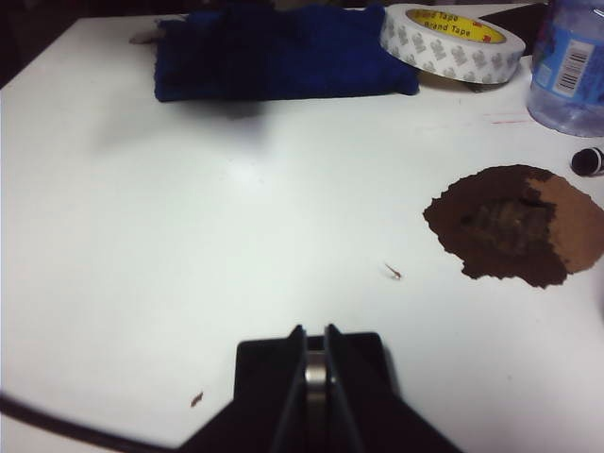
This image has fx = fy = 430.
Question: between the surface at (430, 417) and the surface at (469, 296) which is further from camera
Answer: The surface at (469, 296) is the farther one.

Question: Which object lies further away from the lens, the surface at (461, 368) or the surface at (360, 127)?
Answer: The surface at (360, 127) is more distant.

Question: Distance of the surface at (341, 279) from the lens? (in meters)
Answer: 0.190 m, roughly.

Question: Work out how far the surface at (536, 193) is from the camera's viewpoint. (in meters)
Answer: It's 0.237 m away.

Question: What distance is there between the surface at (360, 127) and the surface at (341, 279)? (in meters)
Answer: It comes to 0.141 m.

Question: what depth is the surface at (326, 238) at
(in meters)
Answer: 0.209 m.

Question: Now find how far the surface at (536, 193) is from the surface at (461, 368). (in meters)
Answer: Close to 0.125 m.

